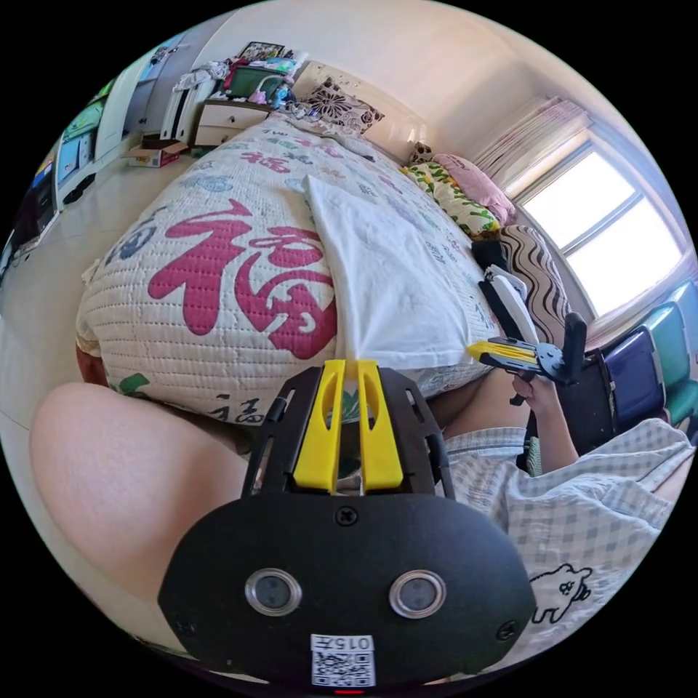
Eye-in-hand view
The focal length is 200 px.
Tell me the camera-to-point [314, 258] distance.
0.196m
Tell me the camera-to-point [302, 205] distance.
0.258m
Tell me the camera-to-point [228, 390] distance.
0.153m
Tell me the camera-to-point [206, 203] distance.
0.148m
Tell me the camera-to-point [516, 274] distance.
0.915m
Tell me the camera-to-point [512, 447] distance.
0.378m
